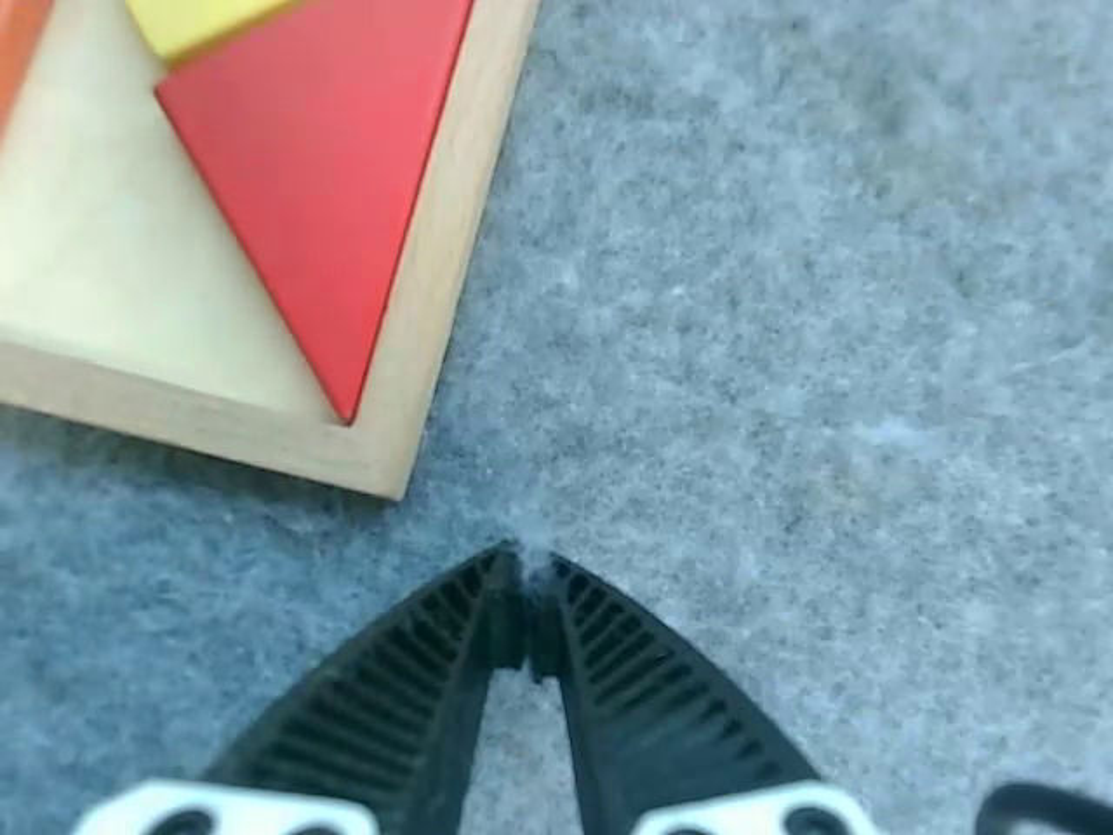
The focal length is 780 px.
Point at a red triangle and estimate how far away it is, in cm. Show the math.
Location: (306, 120)
Edges: (187, 148), (411, 212)
Size in the image = sqrt((411 - 187)^2 + (212 - 148)^2) = 233 px
Actual size: about 3.9 cm
Depth = focal length * actual size / size in the image = 780 * 3.9 / 233 = 13.1 cm
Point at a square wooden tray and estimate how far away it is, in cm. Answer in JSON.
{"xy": [141, 326], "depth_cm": 13.6}
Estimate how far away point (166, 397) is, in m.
0.13
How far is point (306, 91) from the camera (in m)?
0.14
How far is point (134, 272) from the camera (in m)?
0.14
